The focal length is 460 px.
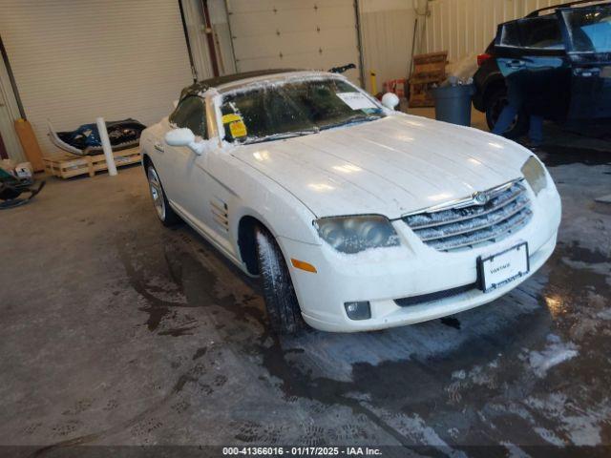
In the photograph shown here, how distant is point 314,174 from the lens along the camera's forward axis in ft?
7.35

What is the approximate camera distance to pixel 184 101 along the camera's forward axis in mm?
3805

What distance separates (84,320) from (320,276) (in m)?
1.81

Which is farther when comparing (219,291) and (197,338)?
(219,291)

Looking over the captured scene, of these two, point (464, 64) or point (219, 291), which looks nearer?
point (219, 291)

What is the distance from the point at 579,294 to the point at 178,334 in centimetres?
221

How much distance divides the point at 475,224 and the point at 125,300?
232 centimetres

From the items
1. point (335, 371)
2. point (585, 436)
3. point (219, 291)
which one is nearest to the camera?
point (585, 436)

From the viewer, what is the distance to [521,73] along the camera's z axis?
5.14 metres

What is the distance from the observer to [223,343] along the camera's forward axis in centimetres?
246

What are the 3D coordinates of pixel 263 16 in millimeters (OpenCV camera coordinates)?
(-949, -4743, 10344)

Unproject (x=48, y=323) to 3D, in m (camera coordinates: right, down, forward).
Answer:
(-1.63, 0.60, 2.94)

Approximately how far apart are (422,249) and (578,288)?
4.09 ft

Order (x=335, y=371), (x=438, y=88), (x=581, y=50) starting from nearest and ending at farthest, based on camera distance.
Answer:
(x=335, y=371)
(x=581, y=50)
(x=438, y=88)

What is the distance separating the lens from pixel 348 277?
187 cm

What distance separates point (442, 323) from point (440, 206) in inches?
29.0

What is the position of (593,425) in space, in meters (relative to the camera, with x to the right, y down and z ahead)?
(1.04, 0.71, 1.67)

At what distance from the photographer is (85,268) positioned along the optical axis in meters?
3.78

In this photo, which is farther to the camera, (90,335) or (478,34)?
(478,34)

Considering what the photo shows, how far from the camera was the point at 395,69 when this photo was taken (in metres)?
12.1

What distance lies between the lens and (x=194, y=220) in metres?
3.32

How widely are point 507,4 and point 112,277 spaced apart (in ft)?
30.4

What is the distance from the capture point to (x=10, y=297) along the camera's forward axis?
343 centimetres
